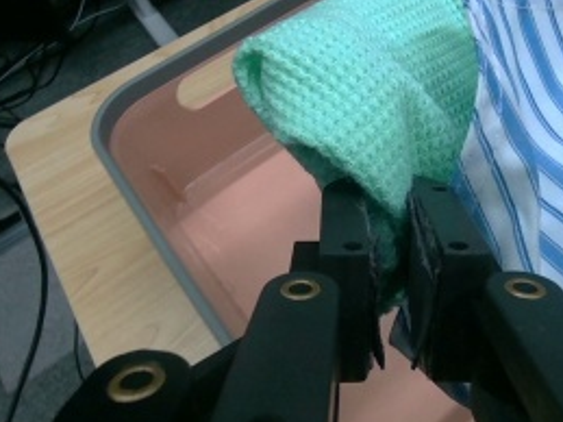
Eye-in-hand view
Prompt: Which is farther away in this picture, the green weave at pixel 368,94 or the point at 48,53? Answer in a sentence.
Response: Of the green weave at pixel 368,94 and the point at 48,53, the one with the larger depth is the point at 48,53.

Prompt: How far is the point at 472,146 from where the picture was taken? Answer in a sentence.
Response: The distance from the camera to the point at 472,146 is 11.1cm.

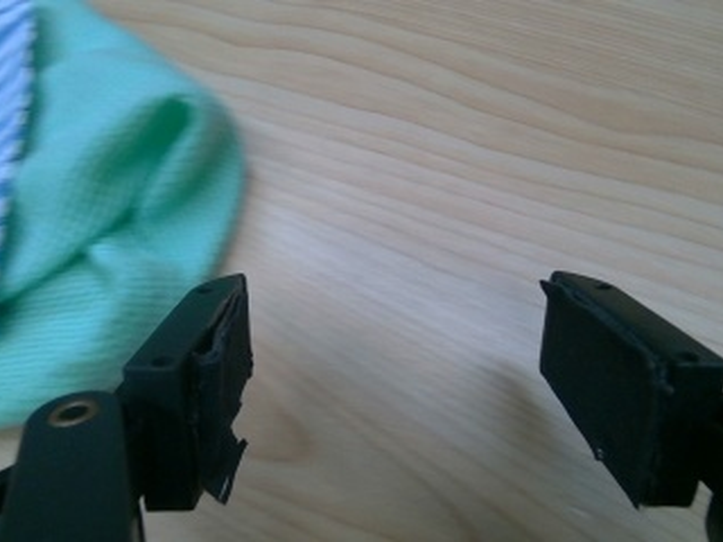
Prompt: Which is farther away in this picture, the point at 498,66 or the point at 647,156? Answer in a sentence.
Response: Of the point at 498,66 and the point at 647,156, the one with the larger depth is the point at 498,66.

Prompt: How far is the cloth at pixel 46,213 from where the picture was taken? Answer in a sentence.
Response: The distance from the camera to the cloth at pixel 46,213 is 13.2cm.

